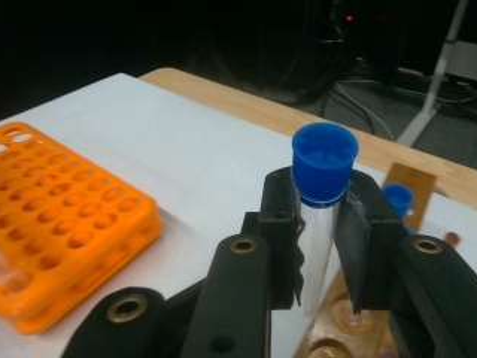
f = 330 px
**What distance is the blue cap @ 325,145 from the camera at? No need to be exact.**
7 centimeters

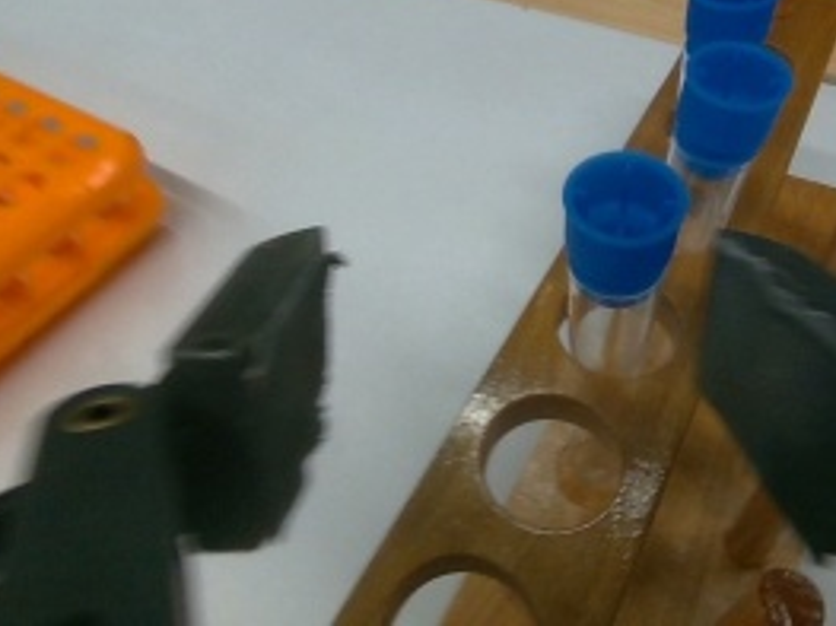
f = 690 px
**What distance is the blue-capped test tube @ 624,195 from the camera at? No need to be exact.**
9 centimeters

